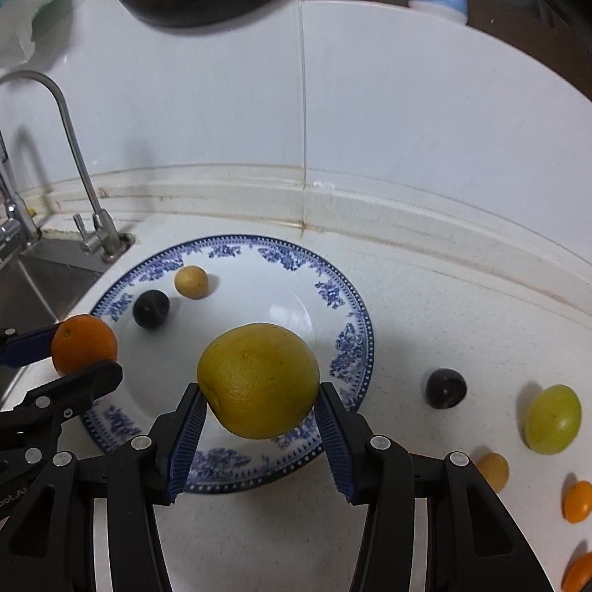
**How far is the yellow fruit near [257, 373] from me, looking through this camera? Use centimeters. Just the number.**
9.8

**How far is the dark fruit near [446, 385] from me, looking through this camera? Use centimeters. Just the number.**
13.9

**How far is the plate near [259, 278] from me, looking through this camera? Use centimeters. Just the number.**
23.7

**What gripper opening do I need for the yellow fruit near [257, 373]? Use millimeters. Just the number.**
45

